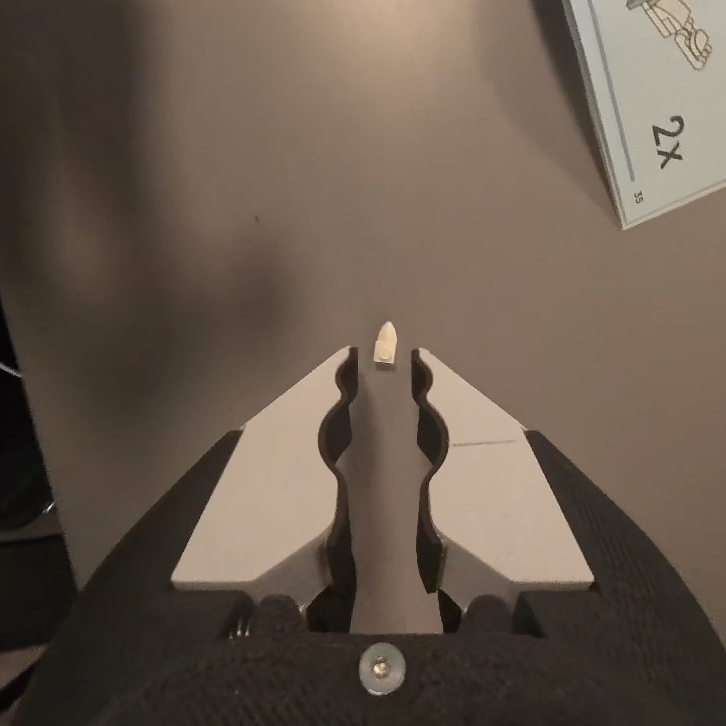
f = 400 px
From the viewpoint of this shot, is pixel (x=466, y=318) under 290 mm away? Answer yes or no.
yes
Pixel (x=558, y=565) to pixel (x=177, y=262), how far, in mm? Number only.
172
Estimate depth: pixel (x=177, y=262). I need it in mm. Number only.
175
What's the depth of pixel (x=52, y=147) in this frame, in mm? Number only.
182
